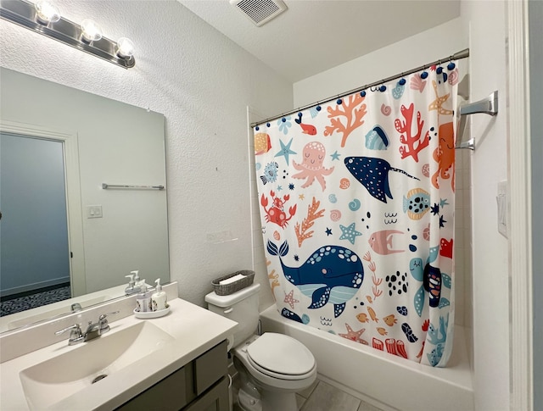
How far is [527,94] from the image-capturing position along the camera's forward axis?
0.99 ft

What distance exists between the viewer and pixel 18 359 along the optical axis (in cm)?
82

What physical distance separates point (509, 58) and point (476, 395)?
1408 mm

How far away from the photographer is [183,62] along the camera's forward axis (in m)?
1.43

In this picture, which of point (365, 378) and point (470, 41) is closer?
point (470, 41)

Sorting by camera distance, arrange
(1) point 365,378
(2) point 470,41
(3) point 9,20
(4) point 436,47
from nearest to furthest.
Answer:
(3) point 9,20 → (2) point 470,41 → (1) point 365,378 → (4) point 436,47

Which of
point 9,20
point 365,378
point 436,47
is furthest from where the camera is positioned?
point 436,47

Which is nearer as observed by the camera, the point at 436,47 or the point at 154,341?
the point at 154,341

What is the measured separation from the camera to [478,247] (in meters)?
0.94

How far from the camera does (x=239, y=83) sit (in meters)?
1.80

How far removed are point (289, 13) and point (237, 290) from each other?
6.24 feet

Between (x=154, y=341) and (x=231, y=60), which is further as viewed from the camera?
(x=231, y=60)

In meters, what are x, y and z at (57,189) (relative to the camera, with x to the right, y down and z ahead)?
(-0.94, -0.07, 0.97)

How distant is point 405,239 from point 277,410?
121 cm

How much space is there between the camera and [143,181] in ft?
4.07

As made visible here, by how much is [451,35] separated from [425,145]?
43.5 inches

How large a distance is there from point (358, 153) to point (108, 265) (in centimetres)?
154

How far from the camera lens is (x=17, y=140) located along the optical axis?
87cm

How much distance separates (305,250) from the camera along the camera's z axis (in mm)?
1652

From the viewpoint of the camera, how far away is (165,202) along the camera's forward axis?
1.32m

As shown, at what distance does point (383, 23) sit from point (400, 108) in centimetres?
82

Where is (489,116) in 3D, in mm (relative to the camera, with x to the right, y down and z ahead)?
(602, -247, 611)

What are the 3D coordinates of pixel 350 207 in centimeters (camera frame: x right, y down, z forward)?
(52, 1, 146)
